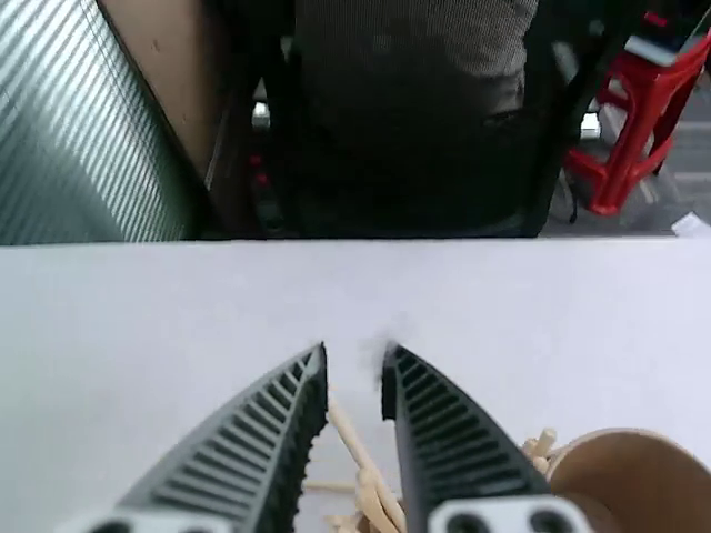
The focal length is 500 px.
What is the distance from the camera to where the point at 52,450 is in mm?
387

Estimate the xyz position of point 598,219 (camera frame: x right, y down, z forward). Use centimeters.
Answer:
(74.7, -12.1, 149.0)

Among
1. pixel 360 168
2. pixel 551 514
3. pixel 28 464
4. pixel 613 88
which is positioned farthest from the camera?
pixel 613 88

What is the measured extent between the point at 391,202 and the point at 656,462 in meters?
0.62

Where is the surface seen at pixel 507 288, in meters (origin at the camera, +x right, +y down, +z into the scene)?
(0.147, 0.025, 0.456)

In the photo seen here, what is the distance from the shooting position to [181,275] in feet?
1.54

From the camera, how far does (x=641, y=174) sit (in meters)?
1.42

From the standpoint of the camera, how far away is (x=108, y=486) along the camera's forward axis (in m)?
0.37

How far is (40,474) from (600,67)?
0.75 m

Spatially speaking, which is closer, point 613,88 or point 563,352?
point 563,352

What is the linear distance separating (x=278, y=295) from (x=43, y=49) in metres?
0.61

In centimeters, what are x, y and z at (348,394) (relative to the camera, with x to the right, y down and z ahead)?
(0.4, 10.8, 40.7)

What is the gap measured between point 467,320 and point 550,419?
0.328 ft

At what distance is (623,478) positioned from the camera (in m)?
0.24

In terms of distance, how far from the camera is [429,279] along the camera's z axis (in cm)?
46.3

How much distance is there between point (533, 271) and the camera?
0.47 metres

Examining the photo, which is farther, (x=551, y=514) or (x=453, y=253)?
(x=453, y=253)

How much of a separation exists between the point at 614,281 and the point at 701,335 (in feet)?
0.26

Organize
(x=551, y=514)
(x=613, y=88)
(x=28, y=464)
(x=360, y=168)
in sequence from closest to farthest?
(x=551, y=514)
(x=28, y=464)
(x=360, y=168)
(x=613, y=88)

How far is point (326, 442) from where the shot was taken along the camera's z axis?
0.39 metres

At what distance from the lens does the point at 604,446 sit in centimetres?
22.7

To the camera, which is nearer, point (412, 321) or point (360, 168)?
point (412, 321)

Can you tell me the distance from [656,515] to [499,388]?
17.5 cm
